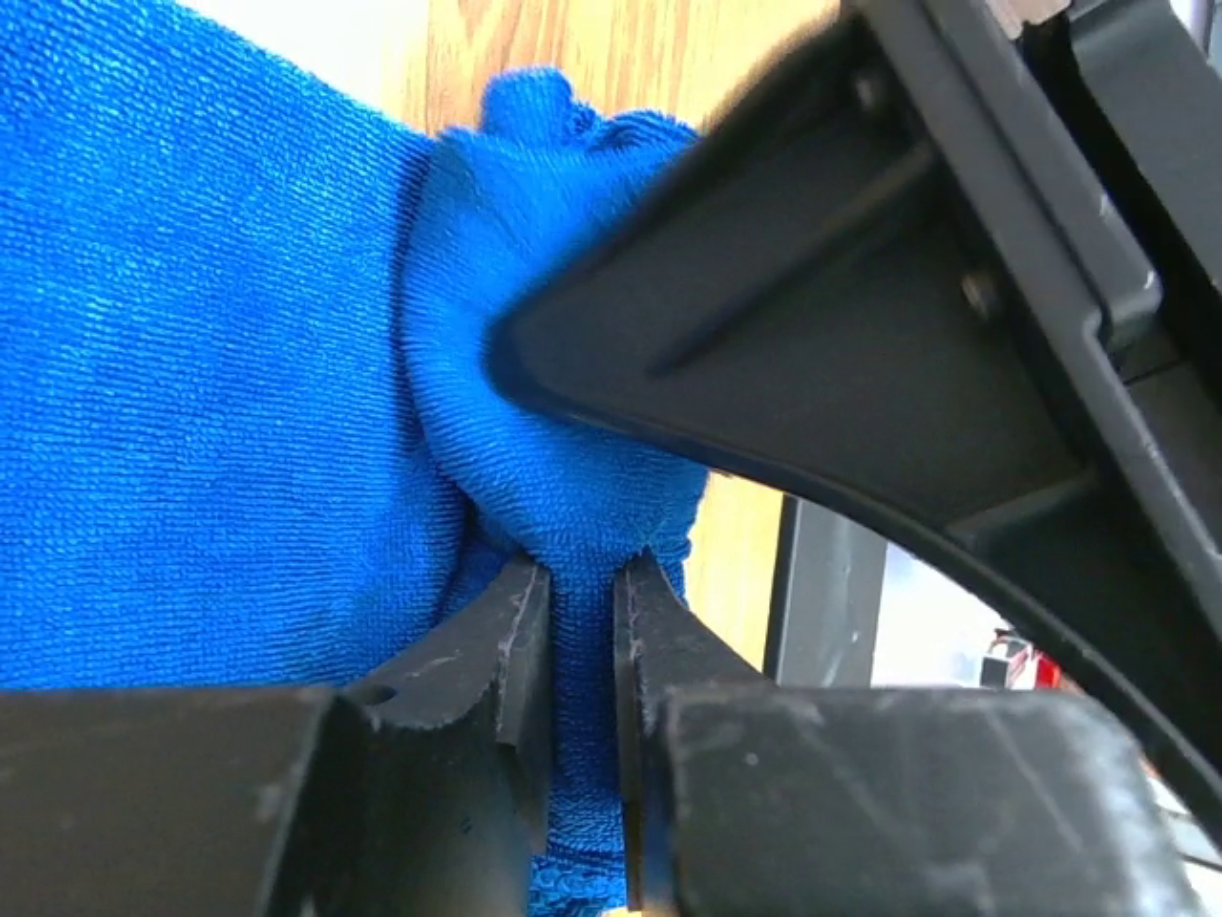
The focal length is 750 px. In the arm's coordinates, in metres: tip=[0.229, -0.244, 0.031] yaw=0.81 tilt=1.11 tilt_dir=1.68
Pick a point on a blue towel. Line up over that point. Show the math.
Blue towel: at (270, 469)
Going straight down, the gripper lands at: (505, 535)
Gap right in the picture ≈ -0.053 m
Gap up in the picture ≈ 0.021 m
Picture right, in the arm's axes = (cos(yaw), sin(yaw)) = (cos(0.81), sin(0.81)) = (0.689, 0.724)
Picture up, in the arm's axes = (-sin(yaw), cos(yaw)) = (-0.724, 0.689)
Move = gap right × picture right + gap up × picture up = -0.053 × (0.689, 0.724) + 0.021 × (-0.724, 0.689) = (-0.052, -0.024) m
Goal = tip + move = (0.229, -0.244) + (-0.052, -0.024) = (0.177, -0.268) m
Length of the move = √((-0.052)² + (-0.024)²) = 0.057 m
Lined up before the move (within 0.02 m)? 0.057 ≥ 0.02, so no
